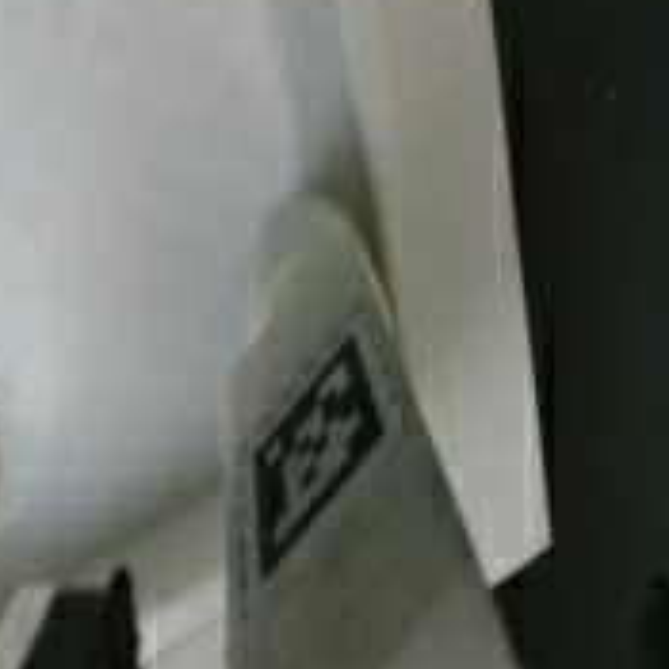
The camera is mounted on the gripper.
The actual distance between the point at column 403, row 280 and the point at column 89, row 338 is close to 7.8 cm.
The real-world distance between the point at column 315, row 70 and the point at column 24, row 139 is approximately 6.7 cm.
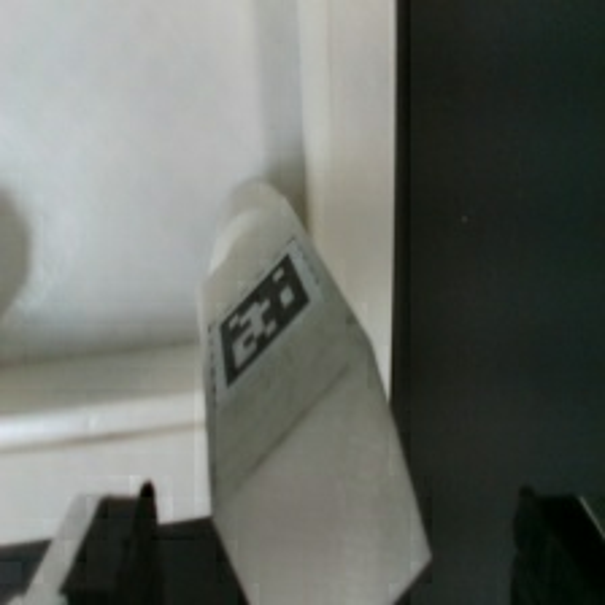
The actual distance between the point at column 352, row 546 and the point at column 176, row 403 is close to 8.7 cm.
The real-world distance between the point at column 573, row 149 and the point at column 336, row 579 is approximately 15.6 cm.
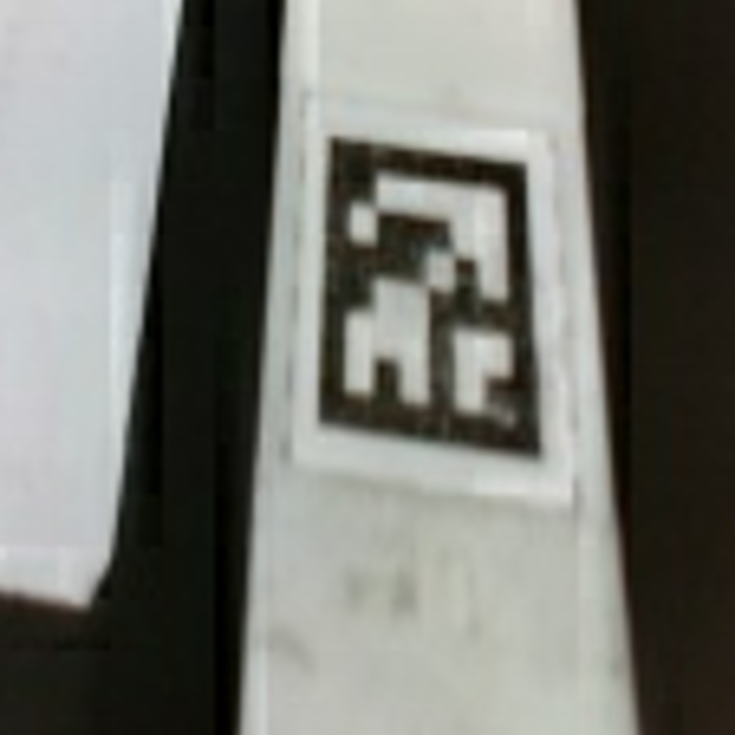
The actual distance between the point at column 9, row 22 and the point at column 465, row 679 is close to 9.4 cm.
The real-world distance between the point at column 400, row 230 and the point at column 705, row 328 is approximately 5.6 cm.
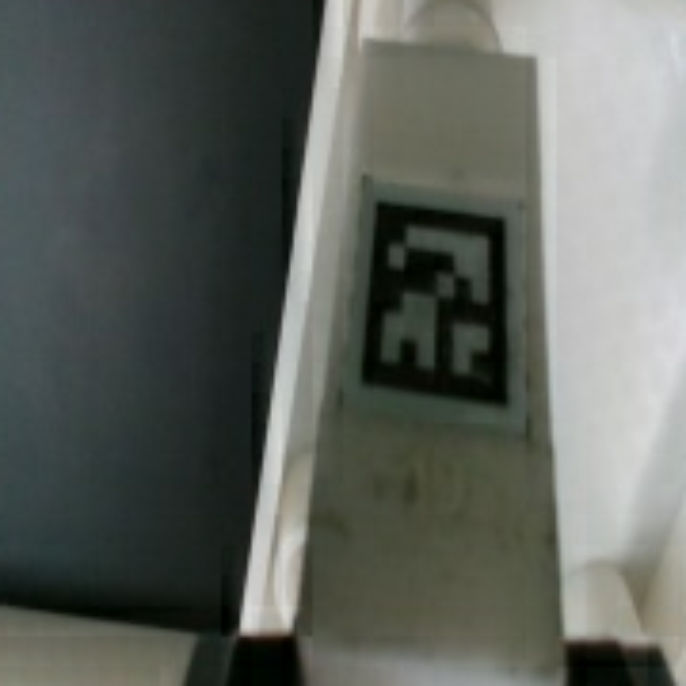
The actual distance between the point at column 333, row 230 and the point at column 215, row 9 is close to 5.3 cm.
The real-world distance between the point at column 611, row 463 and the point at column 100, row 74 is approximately 19.5 cm.
